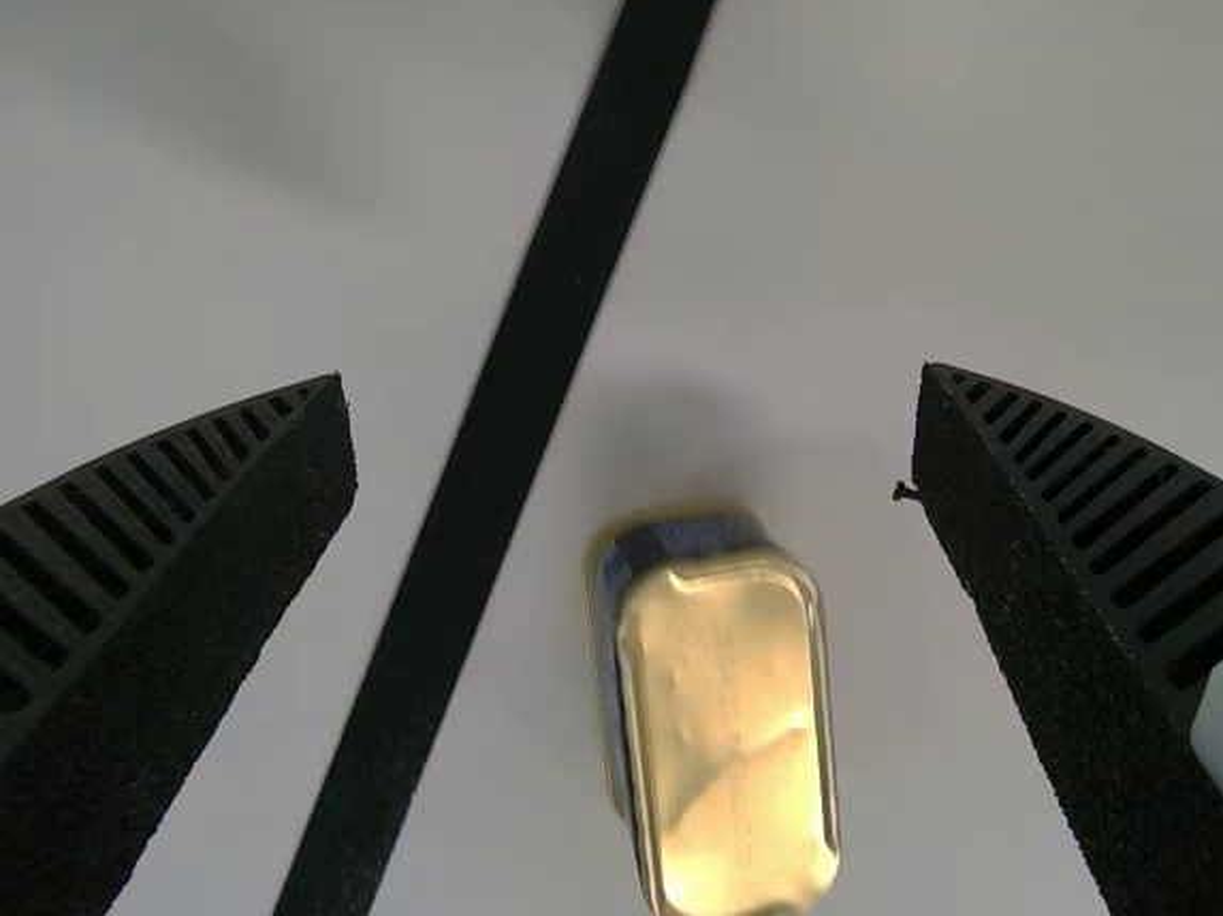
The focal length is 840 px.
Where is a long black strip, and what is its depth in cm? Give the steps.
Position in the image: (652, 50)
Opposite edges: (474, 387), (556, 419)
Size in pixels = √((556 − 474)² + (419 − 387)²) = 88 px
Actual size ≈ 2.4 cm
Depth = focal length × actual size / size in pixels = 840 × 2.4 / 88 = 22.9 cm
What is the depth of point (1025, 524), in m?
0.089
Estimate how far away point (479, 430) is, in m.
0.229
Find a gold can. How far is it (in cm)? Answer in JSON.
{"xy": [705, 616], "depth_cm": 19.4}
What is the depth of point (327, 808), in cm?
22.9
